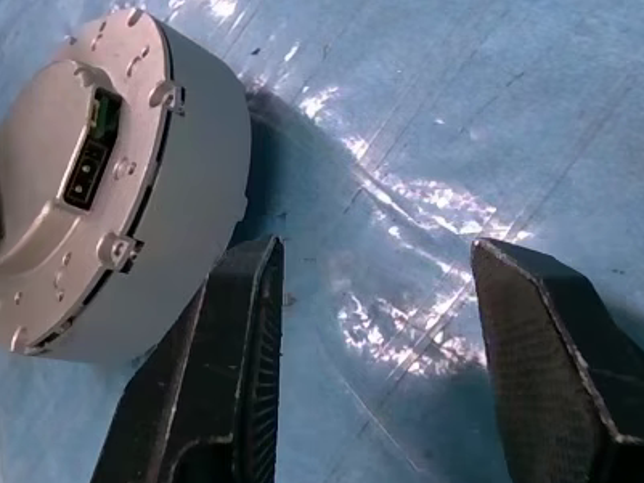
depth reading for the motor housing at x=111, y=204 - 134 millimetres
the spot at x=413, y=352 range from camera - 128 millimetres
the spot at x=113, y=89 camera depth - 145 millimetres
